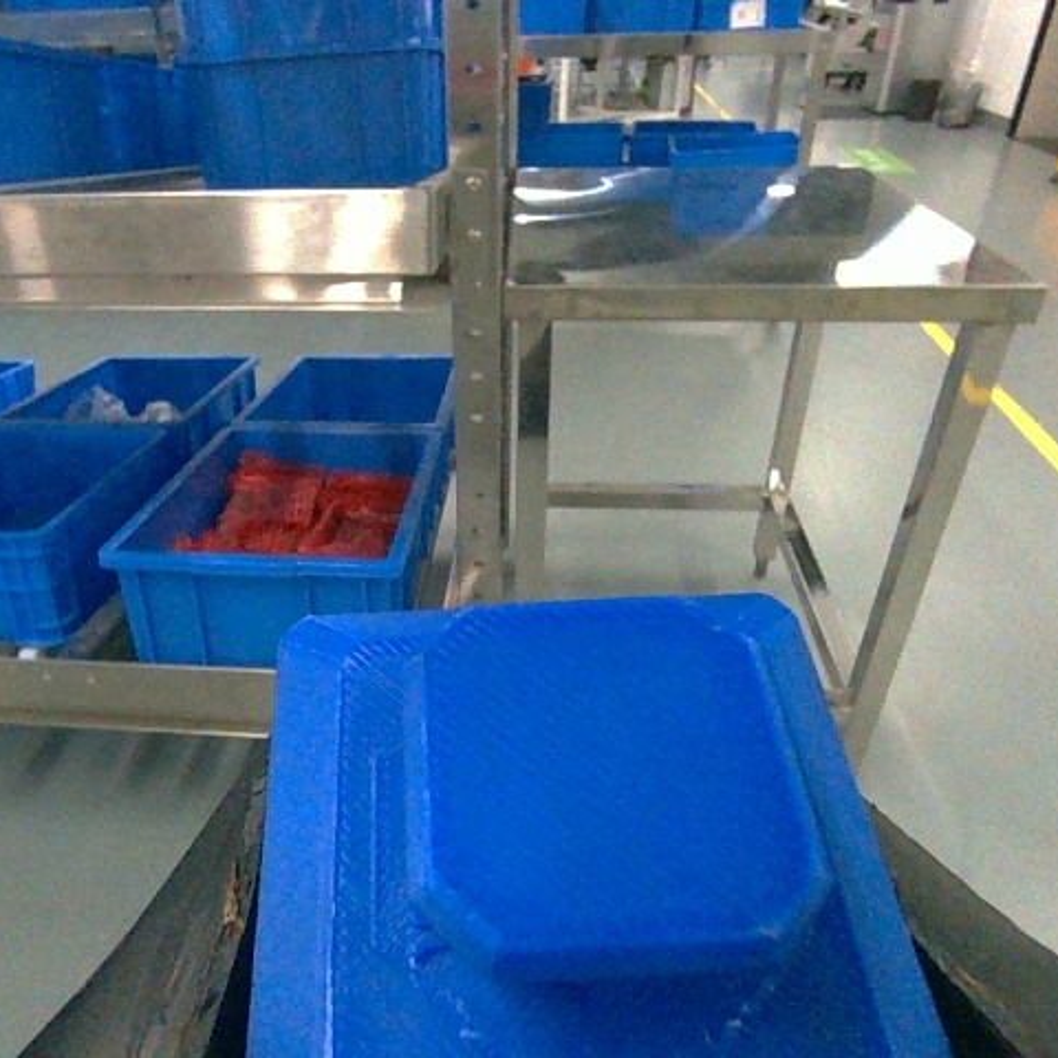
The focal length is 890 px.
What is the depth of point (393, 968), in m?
0.062
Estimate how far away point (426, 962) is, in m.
0.062
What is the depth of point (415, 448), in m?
1.408
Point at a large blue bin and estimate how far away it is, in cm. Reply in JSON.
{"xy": [569, 827], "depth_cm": 6.2}
